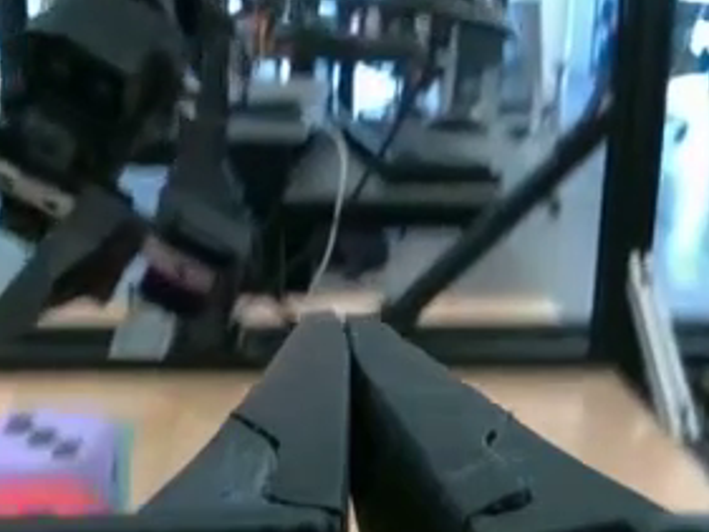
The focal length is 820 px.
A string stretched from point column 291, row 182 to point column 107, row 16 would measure 82.6 centimetres.
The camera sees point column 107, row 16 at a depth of 29.7 centimetres.
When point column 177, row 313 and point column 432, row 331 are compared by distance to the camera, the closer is point column 177, row 313.
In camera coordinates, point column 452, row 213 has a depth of 107.1 centimetres.
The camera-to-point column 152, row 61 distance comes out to 30.6 centimetres.
